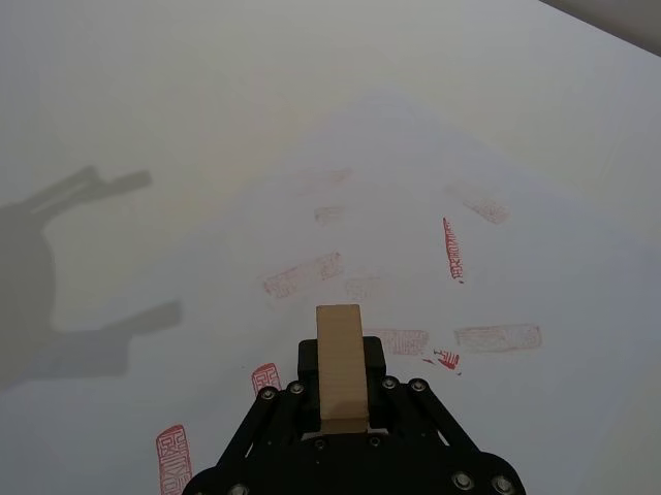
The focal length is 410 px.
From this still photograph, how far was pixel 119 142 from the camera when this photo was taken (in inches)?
9.61

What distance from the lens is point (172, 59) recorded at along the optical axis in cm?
27.5

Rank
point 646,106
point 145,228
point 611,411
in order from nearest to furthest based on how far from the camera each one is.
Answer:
1. point 611,411
2. point 145,228
3. point 646,106

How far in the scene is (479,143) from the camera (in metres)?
0.247

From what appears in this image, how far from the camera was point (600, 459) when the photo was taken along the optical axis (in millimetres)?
177

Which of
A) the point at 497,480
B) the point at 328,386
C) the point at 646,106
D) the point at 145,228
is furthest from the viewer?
the point at 646,106

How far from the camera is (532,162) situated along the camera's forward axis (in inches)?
9.50

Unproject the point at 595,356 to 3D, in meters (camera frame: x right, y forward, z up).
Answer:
(0.129, 0.195, -0.053)

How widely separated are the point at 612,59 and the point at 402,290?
0.747 feet

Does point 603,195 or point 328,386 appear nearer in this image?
point 328,386

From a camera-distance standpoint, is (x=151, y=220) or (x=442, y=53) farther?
(x=442, y=53)

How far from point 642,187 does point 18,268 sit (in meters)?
0.346

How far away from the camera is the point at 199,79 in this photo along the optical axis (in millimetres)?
268

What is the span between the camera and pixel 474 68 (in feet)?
0.896

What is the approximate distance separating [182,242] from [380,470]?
0.506ft

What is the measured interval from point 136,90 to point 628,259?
30.9 centimetres

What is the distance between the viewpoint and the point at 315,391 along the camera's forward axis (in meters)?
0.156

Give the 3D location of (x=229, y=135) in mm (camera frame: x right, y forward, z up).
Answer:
(-60, 248, 69)

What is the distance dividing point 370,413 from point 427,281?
8.2cm

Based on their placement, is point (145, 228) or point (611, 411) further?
point (145, 228)

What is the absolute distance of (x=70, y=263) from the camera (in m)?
0.208

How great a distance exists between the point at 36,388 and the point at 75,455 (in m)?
0.036

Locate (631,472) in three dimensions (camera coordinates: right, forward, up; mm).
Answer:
(131, 175, -98)
